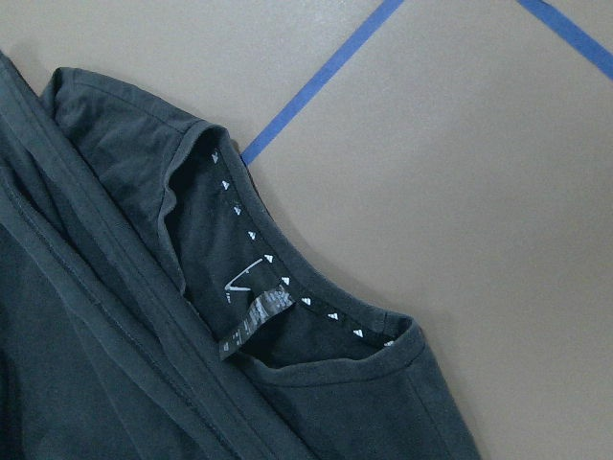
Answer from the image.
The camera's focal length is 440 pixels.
Report the depth value at point <226, 80>. Use inches.

12.3 inches

what depth is point <465, 176> at
Use inches.

10.2 inches

How far does the camera sit from point <4, 107> in inches?

14.7 inches

